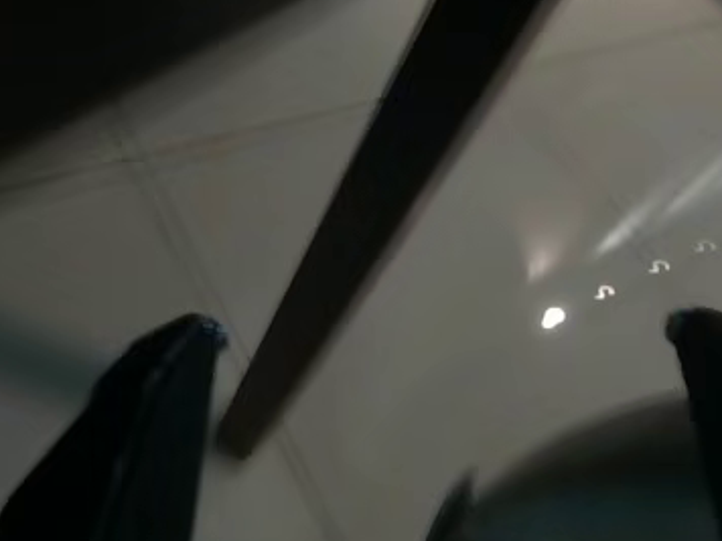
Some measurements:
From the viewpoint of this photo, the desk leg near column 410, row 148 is 382 mm away.
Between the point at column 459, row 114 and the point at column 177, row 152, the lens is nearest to the point at column 459, row 114.
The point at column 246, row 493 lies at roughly 776 mm from the camera.
